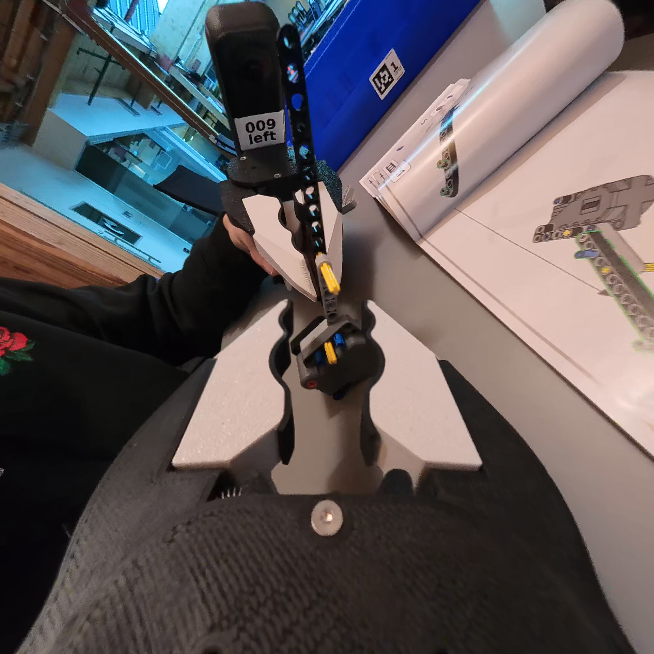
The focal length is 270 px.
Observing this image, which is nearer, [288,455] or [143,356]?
[288,455]

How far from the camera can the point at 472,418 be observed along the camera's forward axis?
73 millimetres

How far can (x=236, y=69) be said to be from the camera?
0.176 metres

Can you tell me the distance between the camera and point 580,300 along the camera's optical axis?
4.38 inches

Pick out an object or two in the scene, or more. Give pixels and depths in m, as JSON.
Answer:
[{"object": "dark grey block", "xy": [327, 364], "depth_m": 0.156}, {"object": "yellow axle", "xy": [328, 278], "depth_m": 0.134}, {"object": "blue bin", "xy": [357, 81], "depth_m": 0.346}]

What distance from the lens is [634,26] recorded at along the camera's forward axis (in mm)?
149

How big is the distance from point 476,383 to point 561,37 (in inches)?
7.03

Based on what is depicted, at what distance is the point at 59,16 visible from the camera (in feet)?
10.760

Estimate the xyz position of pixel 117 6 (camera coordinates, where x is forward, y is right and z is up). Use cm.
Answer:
(400.0, -305.6, 467.0)

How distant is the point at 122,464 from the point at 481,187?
223mm

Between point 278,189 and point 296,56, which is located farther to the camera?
point 278,189

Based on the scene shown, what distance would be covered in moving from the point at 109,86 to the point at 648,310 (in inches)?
289.13

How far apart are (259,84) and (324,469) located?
257 millimetres

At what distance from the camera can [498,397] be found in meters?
0.117

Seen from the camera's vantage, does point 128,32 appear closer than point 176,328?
No

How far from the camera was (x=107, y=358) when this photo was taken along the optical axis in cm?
32.4

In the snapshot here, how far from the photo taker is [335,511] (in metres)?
0.052

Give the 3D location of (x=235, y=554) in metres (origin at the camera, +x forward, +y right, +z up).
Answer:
(0.045, -0.015, -0.038)
